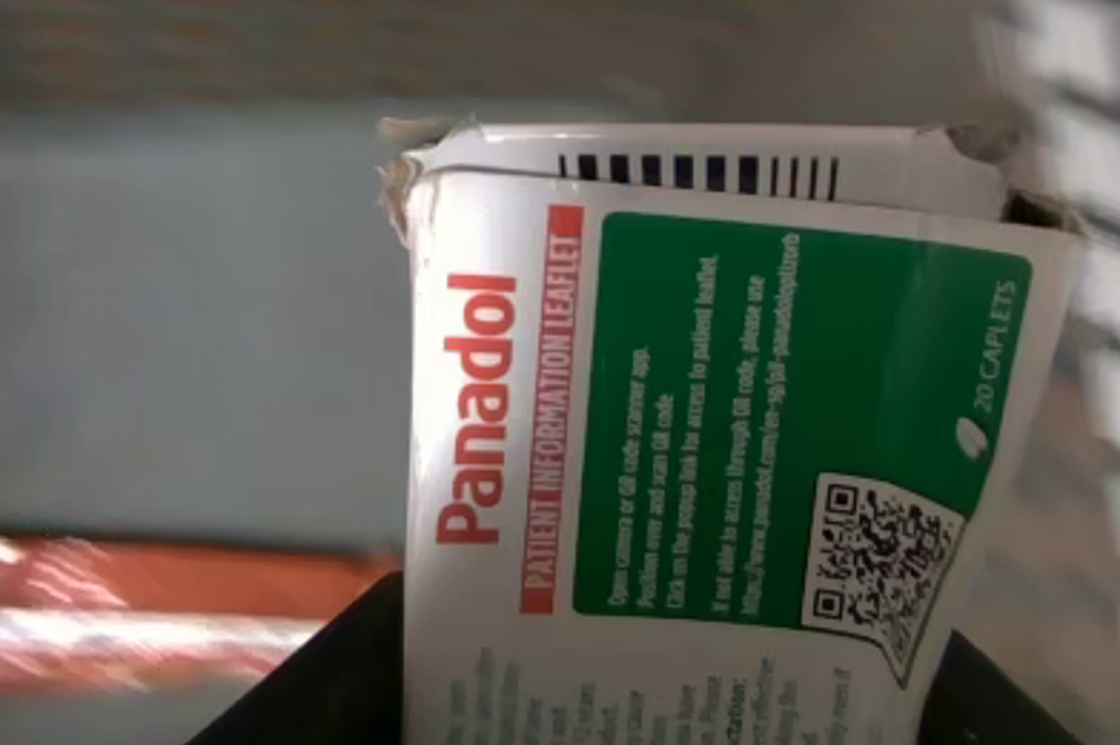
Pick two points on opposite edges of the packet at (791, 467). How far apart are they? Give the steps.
Actual span ≈ 4.7 cm
Endpoints: (413, 467), (1015, 467)
Apparent span = 1015 - 413 = 602 px
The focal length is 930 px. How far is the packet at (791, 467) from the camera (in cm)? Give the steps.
Depth = focal length * actual span / apparent span = 930 * 4.7 / 602 = 7.3 cm
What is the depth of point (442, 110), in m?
0.38
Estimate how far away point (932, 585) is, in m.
0.07
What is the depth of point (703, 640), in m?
0.08
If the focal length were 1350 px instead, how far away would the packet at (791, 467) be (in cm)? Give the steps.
Depth = focal length * actual span / apparent span = 1350 * 4.7 / 602 = 10.5 cm
